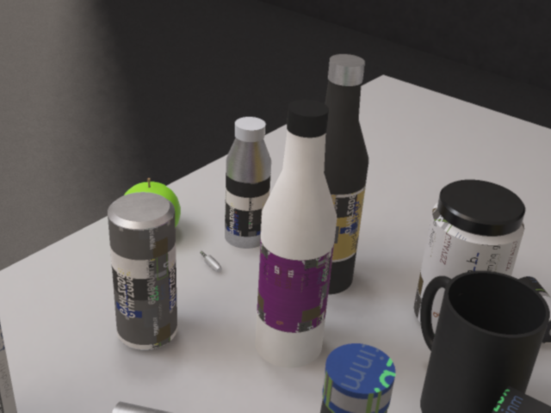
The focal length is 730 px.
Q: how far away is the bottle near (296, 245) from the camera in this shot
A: roughly 22.3 inches
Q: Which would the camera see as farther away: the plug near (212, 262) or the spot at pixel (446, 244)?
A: the plug near (212, 262)
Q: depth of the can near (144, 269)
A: roughly 23.3 inches
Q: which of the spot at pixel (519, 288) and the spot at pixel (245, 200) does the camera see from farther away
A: the spot at pixel (245, 200)
